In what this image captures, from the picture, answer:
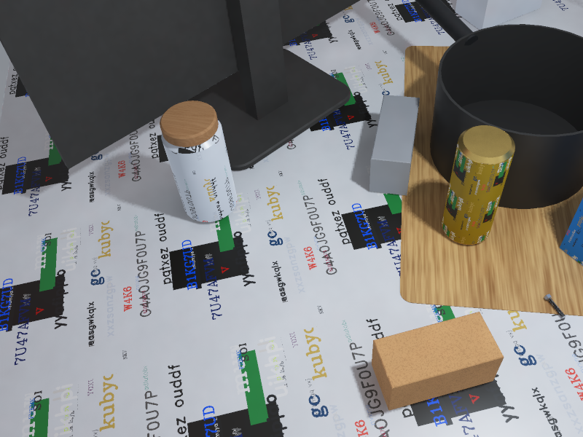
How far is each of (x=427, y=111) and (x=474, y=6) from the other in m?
0.224

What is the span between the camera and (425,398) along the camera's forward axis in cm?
53.7

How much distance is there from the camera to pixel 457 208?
611 mm

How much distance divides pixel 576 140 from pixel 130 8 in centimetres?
47.4

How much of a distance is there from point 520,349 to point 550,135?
0.700 feet

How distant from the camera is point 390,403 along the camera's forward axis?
20.71 inches

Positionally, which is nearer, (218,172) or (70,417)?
(70,417)

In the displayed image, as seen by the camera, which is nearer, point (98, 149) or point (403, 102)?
point (98, 149)

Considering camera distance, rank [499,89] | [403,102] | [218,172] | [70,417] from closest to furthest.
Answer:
[70,417] → [218,172] → [403,102] → [499,89]

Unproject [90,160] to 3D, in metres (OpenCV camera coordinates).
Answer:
(-0.268, -0.077, 0.782)

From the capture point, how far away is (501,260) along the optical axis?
0.633 meters

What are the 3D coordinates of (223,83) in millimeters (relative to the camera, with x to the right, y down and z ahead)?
(-99, -196, 851)

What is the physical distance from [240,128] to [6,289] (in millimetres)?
345

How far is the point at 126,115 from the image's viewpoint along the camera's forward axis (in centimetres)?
67.3

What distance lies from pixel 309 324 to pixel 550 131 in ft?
1.339

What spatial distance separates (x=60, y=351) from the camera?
602 mm

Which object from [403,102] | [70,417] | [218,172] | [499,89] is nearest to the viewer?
[70,417]

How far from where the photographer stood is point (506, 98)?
2.590 feet

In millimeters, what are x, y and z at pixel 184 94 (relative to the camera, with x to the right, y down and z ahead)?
(-130, -152, 715)

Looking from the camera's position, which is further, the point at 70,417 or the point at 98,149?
the point at 98,149

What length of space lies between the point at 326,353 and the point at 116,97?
14.15 inches

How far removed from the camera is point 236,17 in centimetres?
68.4

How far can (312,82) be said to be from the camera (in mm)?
837
